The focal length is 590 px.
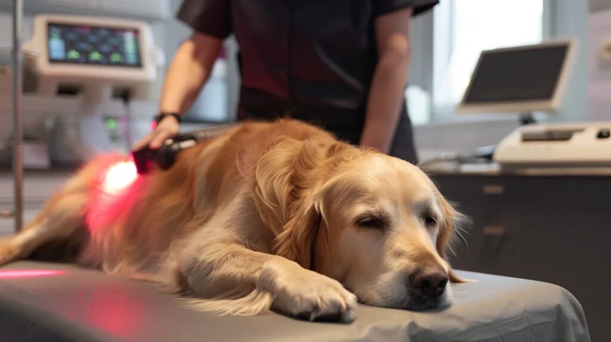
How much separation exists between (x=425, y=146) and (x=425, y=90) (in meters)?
0.42

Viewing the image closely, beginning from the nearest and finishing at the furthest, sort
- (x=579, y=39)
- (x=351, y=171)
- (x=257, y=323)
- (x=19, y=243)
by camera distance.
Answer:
(x=257, y=323), (x=351, y=171), (x=19, y=243), (x=579, y=39)

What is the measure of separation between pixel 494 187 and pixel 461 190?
0.16m

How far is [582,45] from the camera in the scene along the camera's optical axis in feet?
9.10

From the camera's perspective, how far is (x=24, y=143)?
2.78 meters

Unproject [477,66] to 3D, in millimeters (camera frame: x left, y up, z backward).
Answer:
(-776, 472, -2678)

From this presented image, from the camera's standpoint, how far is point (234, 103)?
487cm

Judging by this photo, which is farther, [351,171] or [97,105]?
[97,105]

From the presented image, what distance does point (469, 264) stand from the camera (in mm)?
2377

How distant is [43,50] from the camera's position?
272 cm

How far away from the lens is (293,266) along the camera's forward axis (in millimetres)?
917

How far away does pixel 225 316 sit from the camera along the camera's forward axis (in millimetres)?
873

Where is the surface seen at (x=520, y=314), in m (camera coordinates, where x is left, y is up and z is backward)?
(-0.34, -0.23, -0.95)

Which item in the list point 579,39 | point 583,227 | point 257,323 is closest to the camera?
point 257,323

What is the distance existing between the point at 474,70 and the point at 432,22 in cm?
103

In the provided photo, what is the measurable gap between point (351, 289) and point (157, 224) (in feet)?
1.92

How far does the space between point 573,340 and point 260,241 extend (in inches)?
22.7

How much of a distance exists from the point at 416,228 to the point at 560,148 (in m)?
1.28

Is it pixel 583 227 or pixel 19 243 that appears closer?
pixel 19 243

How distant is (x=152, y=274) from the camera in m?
1.35

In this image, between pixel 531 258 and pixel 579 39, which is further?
pixel 579 39

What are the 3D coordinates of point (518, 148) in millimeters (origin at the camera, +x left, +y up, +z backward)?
(-780, 84, -2174)

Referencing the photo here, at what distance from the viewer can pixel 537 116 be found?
3.02 metres
